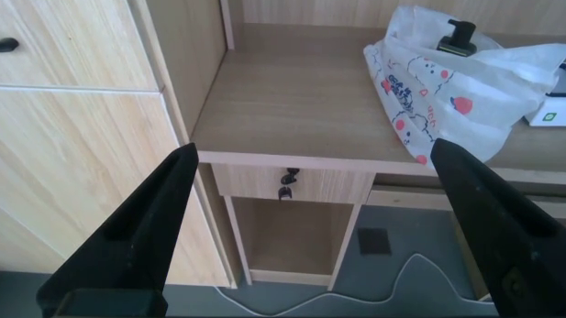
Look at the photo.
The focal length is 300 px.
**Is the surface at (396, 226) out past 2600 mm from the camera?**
No.

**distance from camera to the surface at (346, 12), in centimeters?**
71.9 cm.

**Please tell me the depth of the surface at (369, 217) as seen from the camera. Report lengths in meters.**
1.140 m.

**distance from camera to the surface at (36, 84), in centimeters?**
40.3 cm.

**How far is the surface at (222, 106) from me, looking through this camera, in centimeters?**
54.5 cm.

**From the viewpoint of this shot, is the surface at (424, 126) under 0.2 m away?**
No.

